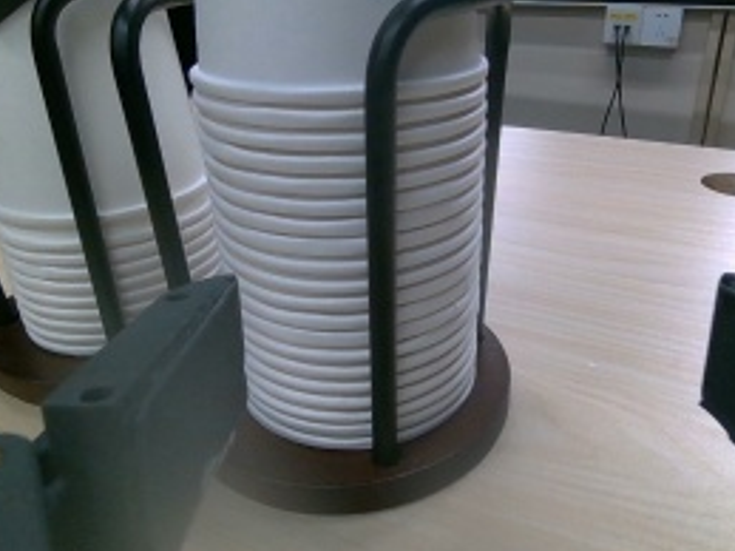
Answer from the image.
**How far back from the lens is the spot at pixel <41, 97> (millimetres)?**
187 millimetres.

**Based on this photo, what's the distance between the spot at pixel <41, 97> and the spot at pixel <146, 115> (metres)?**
0.052 metres.

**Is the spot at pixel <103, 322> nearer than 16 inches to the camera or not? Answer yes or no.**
Yes.

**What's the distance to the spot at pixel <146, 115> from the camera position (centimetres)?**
15.7 centimetres.

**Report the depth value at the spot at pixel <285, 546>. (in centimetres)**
16.0 centimetres.

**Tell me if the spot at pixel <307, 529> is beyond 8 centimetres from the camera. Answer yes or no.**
Yes.

